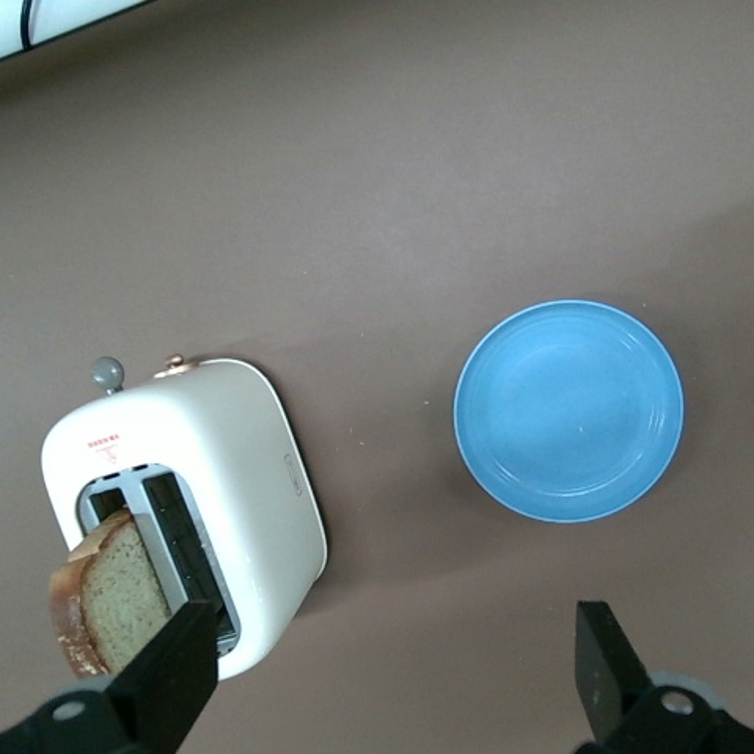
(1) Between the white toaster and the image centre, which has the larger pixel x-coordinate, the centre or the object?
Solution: the centre
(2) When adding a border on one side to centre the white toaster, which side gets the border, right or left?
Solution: left
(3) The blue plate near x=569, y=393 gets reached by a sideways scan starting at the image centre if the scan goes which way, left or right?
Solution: right
